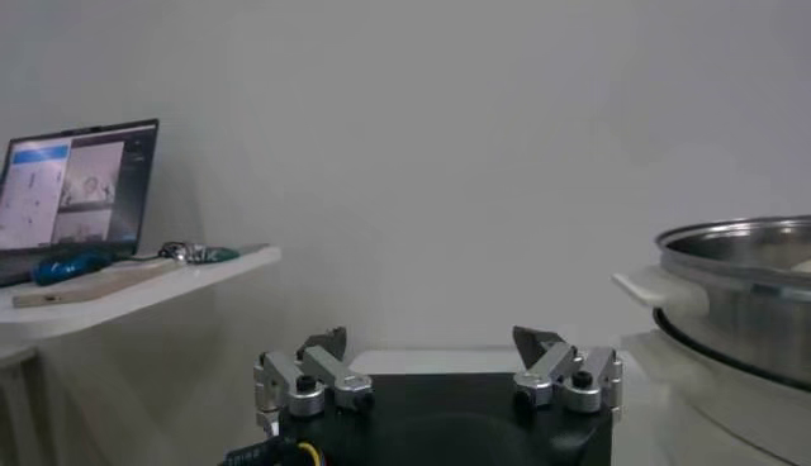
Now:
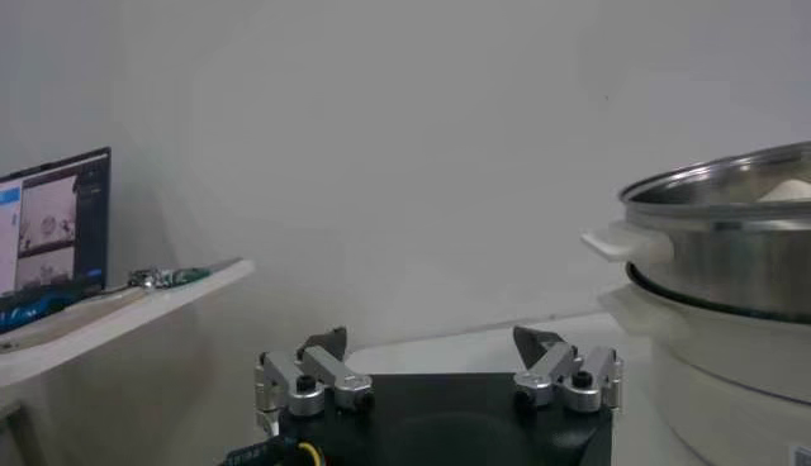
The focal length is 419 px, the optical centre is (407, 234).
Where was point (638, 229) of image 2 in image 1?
[673, 278]
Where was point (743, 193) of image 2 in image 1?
[781, 256]
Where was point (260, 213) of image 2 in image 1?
[291, 202]
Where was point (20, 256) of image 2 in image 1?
[60, 211]
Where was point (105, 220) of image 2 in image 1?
[145, 189]
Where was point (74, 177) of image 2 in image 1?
[121, 144]
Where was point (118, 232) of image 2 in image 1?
[152, 201]
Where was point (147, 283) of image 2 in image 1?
[180, 255]
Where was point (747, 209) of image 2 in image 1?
[788, 277]
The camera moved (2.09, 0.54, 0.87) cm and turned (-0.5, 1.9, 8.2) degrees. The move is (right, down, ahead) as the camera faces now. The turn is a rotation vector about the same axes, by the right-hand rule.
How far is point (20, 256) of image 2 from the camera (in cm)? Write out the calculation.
In image 1: (60, 211)
Lens distortion: small
With the camera's turn undone = (60, 211) rotated by (0.5, -1.9, -8.2) degrees = (36, 259)
Disparity in x = 36 - 20 = 16 px
Pixels from centre = 36 - 407 = -371 px
Depth = (focal length * move right - pixels from centre * move ahead) / disparity = (419 * 2.09 - (-371) * 0.87) / 16 = (875.71 - (-322.77)) / 16 = 1198.48 / 16 = 74.9 cm
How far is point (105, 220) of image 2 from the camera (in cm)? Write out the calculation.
In image 1: (145, 189)
Lens distortion: small
With the camera's turn undone = (145, 189) rotated by (0.5, -1.9, -8.2) degrees = (121, 224)
Disparity in x = 121 - 105 = 16 px
Pixels from centre = 121 - 407 = -286 px
Depth = (focal length * move right - pixels from centre * move ahead) / disparity = (419 * 2.09 - (-286) * 0.87) / 16 = (875.71 - (-248.82)) / 16 = 1124.53 / 16 = 70.3 cm
